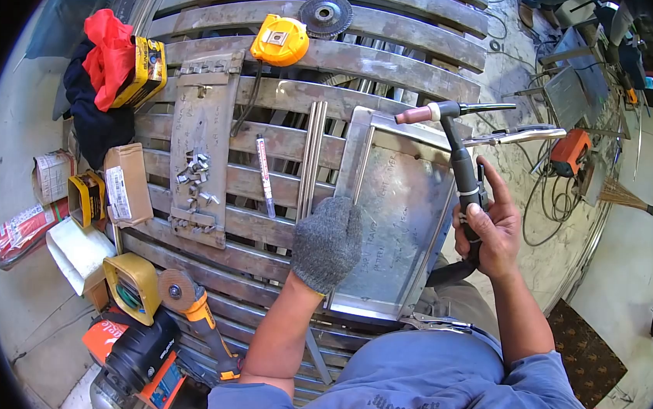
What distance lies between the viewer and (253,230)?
40.9 centimetres

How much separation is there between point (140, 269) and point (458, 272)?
66.4cm

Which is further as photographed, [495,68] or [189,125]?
[495,68]

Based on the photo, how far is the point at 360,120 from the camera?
0.333 metres

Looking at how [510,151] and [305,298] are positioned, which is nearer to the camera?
[305,298]

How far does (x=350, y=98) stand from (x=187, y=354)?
0.858 meters

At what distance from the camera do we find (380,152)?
34.3cm

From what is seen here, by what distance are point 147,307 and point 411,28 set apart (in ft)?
2.560

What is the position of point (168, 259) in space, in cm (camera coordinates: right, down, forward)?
(-38.0, 12.7, 46.5)

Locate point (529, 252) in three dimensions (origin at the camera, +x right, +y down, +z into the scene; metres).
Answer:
(1.480, 0.339, 1.246)

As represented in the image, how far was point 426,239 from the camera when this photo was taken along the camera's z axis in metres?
0.380

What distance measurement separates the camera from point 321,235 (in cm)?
30.2

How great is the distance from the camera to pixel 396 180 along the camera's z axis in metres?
0.354

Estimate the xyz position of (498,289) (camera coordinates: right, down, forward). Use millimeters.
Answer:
(257, 127, 273)

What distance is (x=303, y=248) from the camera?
0.319 meters

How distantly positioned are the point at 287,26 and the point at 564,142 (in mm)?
1657

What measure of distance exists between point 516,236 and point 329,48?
37.7 cm

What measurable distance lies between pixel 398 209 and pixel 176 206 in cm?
42.1

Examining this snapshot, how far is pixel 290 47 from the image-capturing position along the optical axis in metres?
0.280

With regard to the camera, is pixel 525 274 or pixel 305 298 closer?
pixel 305 298

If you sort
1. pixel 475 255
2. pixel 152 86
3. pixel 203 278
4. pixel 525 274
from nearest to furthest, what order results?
pixel 475 255, pixel 152 86, pixel 203 278, pixel 525 274

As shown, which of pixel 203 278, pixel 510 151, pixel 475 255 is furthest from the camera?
pixel 510 151

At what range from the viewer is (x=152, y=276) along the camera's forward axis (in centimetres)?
44.8
